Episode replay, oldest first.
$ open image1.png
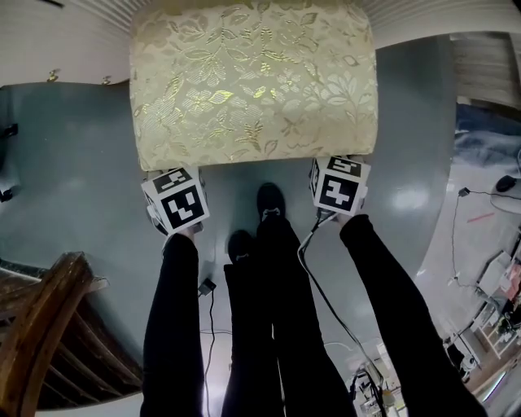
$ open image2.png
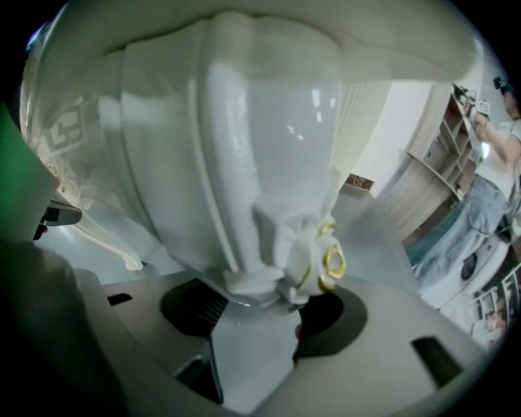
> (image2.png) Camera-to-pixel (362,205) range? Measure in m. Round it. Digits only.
0.56
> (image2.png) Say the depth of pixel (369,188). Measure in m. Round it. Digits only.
0.63
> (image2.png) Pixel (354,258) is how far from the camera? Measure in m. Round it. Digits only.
0.36
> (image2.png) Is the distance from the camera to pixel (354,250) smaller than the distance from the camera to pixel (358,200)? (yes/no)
Yes.
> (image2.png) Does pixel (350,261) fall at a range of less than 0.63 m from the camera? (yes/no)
Yes.
